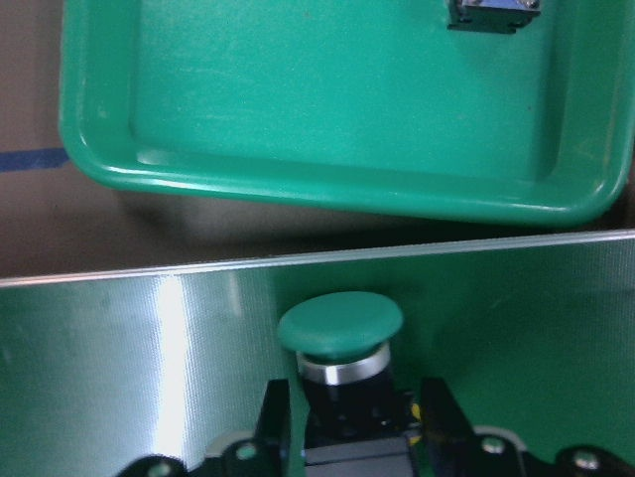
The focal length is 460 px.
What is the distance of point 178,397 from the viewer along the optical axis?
0.17 m

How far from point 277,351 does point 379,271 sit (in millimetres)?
46

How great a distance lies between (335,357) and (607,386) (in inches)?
3.99

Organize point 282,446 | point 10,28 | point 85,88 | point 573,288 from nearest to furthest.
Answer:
point 282,446 → point 573,288 → point 85,88 → point 10,28

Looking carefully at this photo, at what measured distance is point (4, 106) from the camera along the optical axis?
23.1 cm

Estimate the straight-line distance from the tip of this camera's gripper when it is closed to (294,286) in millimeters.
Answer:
46

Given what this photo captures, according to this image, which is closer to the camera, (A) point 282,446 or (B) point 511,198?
(A) point 282,446

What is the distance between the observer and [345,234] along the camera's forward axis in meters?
0.23

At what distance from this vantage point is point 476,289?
6.35 inches

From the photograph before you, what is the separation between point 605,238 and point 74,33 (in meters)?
0.23

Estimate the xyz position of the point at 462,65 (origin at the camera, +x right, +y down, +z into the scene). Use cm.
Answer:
(6.8, -8.3, 22.0)

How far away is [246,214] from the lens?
231 mm

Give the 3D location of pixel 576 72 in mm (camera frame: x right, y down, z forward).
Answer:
(119, -77, 213)

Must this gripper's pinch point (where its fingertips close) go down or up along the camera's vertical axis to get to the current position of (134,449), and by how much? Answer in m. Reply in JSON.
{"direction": "down", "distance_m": 0.019}

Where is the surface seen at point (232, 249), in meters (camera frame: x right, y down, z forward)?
(-0.044, 0.006, 0.232)

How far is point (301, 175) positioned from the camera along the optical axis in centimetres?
21.2

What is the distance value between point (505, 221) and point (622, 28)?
9.6cm

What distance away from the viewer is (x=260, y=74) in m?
0.22

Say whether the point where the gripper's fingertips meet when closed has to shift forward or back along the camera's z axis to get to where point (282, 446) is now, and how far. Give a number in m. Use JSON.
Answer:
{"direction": "back", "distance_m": 0.033}

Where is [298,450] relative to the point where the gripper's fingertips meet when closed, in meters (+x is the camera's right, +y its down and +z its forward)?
(-0.020, 0.019, 0.007)

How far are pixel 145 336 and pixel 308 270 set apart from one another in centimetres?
6.2

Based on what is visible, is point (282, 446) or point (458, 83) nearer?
point (282, 446)

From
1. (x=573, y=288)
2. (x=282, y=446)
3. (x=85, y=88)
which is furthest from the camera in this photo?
(x=85, y=88)

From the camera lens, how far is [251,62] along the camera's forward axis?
223 millimetres

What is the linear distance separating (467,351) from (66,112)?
195 millimetres

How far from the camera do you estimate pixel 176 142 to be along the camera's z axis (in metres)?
0.23
